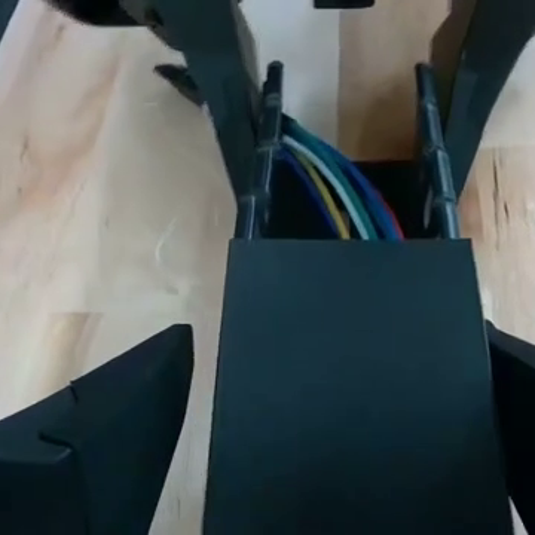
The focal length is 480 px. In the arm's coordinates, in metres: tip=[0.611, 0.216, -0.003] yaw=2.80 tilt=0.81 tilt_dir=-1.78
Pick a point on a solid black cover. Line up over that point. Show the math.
Solid black cover: pixel (349, 388)
Where the gripper would land: (344, 350)
Offset right in the picture: about 0.002 m
Offset up in the picture: about -0.014 m
Picture right, in the arm's axes = (cos(yaw), sin(yaw)) = (cos(2.80), sin(2.80)) = (-0.942, 0.335)
Picture up, in the arm's axes = (-sin(yaw), cos(yaw)) = (-0.335, -0.942)
Move = offset right * picture right + offset up * picture up = 0.002 * (-0.942, 0.335) + (-0.014) * (-0.335, -0.942) = (0.003, 0.014) m
New position = tip + move = (0.611, 0.216) + (0.003, 0.014) = (0.614, 0.230) m
Distance to move = sqrt(0.003^2 + 0.014^2) = 0.014 m
Lined up already (within 0.02 m)? 0.014 < 0.02, so yes
